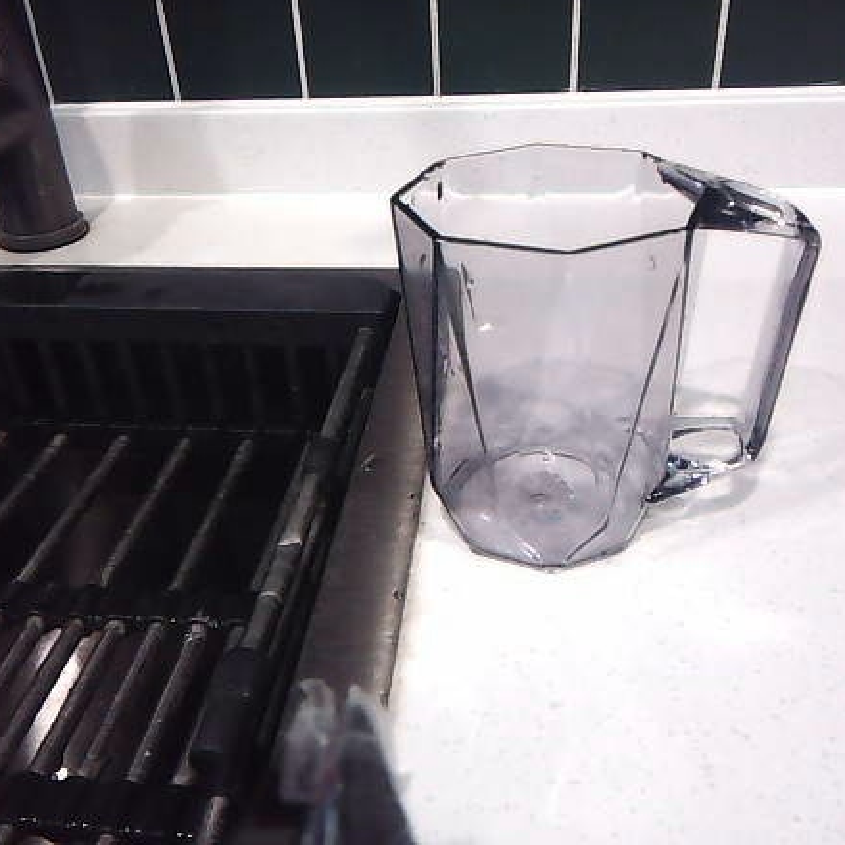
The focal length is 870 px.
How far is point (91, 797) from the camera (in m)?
0.26
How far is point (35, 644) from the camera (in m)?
0.32
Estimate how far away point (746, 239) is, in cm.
44.9
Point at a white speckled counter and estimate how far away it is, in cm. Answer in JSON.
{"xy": [755, 653], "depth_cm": 22.3}
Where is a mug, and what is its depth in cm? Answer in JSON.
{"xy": [563, 358], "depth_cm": 21.2}
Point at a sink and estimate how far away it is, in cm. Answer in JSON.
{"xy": [371, 557], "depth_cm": 25.0}
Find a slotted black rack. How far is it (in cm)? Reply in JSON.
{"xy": [83, 538], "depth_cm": 37.5}
